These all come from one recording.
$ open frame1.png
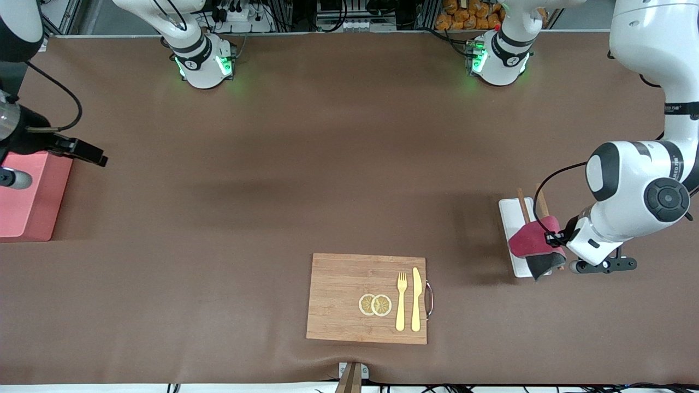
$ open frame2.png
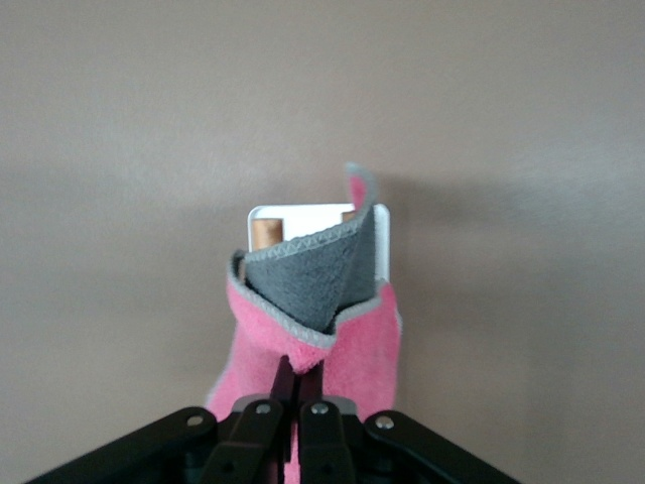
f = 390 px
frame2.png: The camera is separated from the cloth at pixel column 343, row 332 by 15.9 cm.
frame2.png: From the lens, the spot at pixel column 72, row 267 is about 31.5 cm away.
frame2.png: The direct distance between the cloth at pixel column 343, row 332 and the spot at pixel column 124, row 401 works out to 26.7 cm.
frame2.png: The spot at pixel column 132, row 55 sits 28.8 cm from the camera.
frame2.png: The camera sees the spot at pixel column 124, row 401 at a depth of 33.1 cm.
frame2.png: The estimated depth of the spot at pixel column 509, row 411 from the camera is 31.9 cm.
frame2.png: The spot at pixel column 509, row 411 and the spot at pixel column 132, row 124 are 37.7 cm apart.
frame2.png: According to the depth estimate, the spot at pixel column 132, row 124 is 29.5 cm from the camera.
